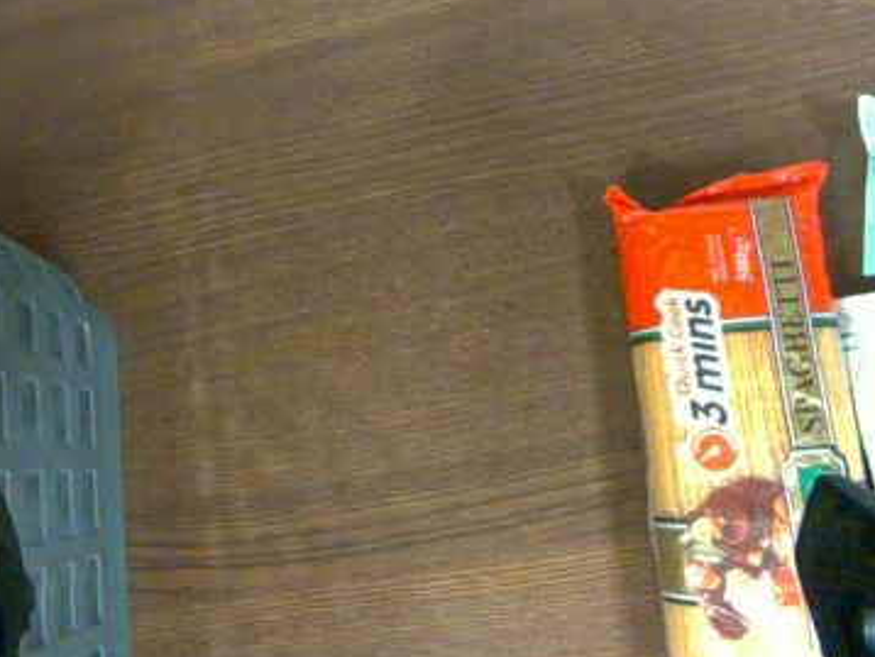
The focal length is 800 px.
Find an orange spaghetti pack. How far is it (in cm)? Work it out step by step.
Location: (734, 328)
Endpoints: (648, 444), (854, 417)
Span in pixels = sqrt((854 - 648)^2 + (444 - 417)^2) = 208 px
True span ≈ 8.0 cm
Distance = focal length * true span / span in pixels = 800 * 8.0 / 208 = 30.8 cm
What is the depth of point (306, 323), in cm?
39.9
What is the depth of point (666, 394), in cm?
32.6
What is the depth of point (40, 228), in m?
0.444
